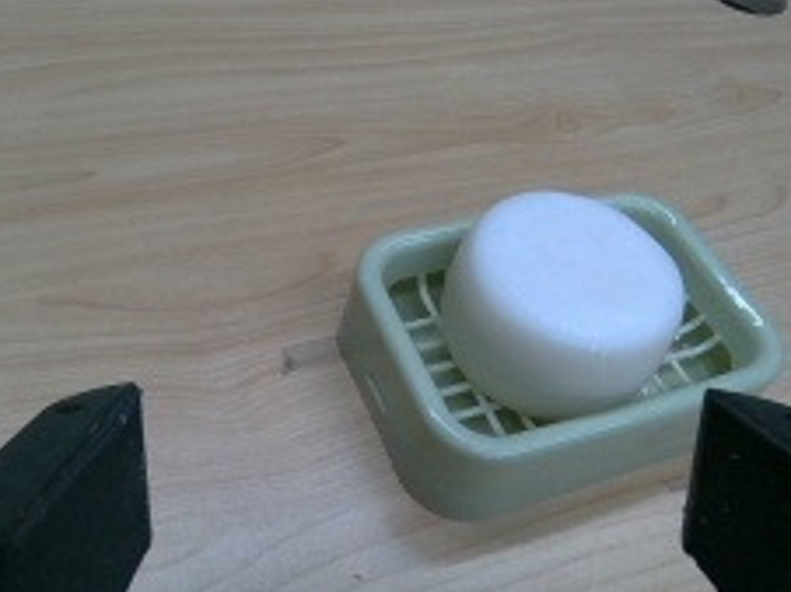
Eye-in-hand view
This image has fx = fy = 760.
[request] Does hugging the left side of the frame give less or more clearance from the white soap puck than hugging the right side?
[reply] more
[request] If the white soap puck gets towed away from the middle of the image, which side goes first, right or left?
[reply] right
